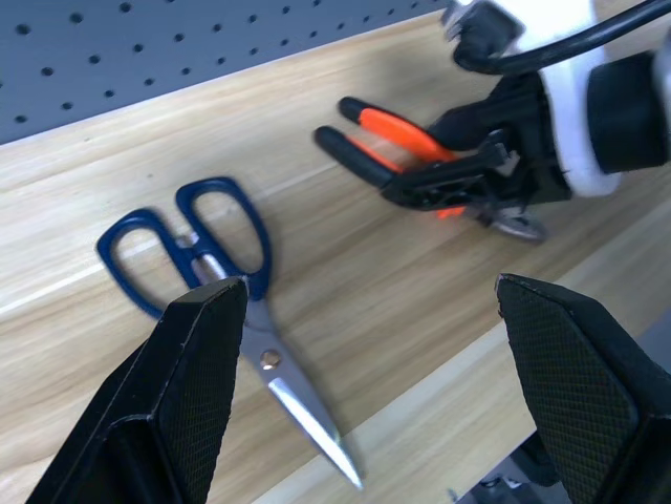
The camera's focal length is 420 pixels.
Give the depth of the spot at [96, 470] relative to the camera. A rough figure will do.
=> 0.05 m
Give the depth of the spot at [245, 179] relative to the camera. A rough figure will do.
=> 0.26 m
Give the depth of the spot at [170, 131] relative to the camera. A rough figure will do.
=> 0.26 m
Give the depth of the spot at [521, 87] relative to the camera. A rough figure will do.
=> 0.18 m
